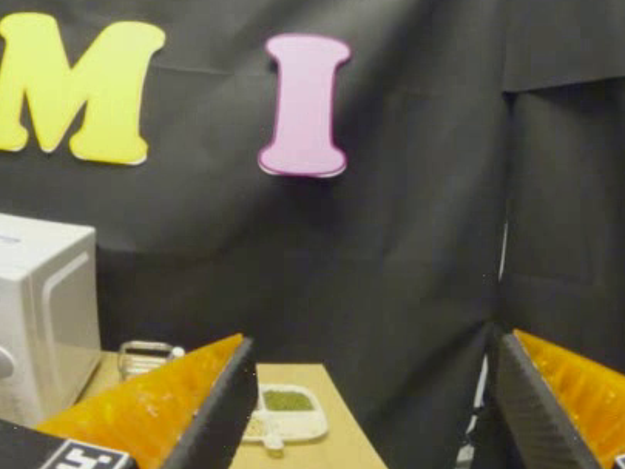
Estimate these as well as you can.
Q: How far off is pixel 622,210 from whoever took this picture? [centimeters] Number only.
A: 71.9
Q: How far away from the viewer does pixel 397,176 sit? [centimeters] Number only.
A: 98.3
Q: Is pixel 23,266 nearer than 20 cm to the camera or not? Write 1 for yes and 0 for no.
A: 0
